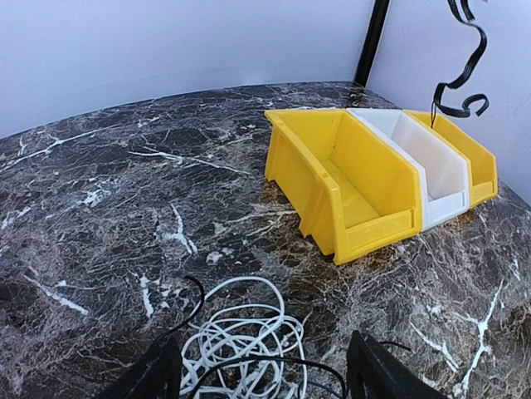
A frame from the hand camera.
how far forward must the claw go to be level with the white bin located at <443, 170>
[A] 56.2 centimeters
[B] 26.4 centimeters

B

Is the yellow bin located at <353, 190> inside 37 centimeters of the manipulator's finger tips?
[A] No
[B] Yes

B

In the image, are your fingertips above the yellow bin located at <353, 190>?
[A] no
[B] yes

A

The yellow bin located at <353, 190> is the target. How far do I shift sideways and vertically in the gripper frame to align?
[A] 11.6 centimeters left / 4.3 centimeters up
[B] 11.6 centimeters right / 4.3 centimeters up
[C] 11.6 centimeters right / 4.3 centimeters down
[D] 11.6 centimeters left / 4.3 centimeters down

C

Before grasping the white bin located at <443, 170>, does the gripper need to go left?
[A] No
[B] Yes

A

